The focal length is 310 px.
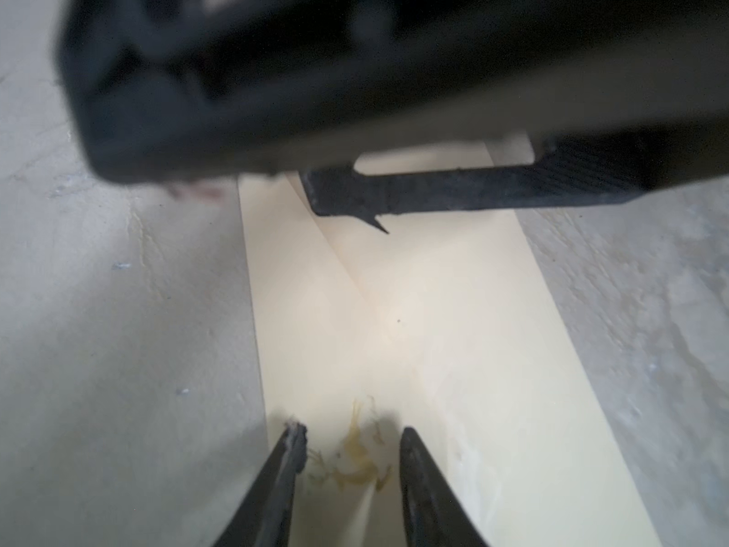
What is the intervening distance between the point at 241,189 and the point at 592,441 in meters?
0.15

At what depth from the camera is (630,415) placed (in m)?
0.10

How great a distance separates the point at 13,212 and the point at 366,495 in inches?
6.47

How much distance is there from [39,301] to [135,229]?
0.04 metres

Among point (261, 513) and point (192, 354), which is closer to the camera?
point (261, 513)

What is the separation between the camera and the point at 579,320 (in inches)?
4.47

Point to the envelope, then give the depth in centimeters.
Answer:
(449,332), 10.9 centimeters

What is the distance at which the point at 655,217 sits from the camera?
12.7cm

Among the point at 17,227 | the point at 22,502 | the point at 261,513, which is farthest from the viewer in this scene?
the point at 17,227

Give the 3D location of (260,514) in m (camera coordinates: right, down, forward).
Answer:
(-0.021, 0.045, 0.061)

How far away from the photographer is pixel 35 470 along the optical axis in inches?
3.56

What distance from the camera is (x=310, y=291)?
0.11 meters

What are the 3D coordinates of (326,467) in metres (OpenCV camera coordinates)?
(-0.012, 0.056, 0.095)

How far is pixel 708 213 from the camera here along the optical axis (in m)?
0.13

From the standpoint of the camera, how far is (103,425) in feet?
0.31

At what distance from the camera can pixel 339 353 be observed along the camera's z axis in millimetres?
105

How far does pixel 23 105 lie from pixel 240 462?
6.83 inches

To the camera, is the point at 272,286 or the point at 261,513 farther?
the point at 272,286
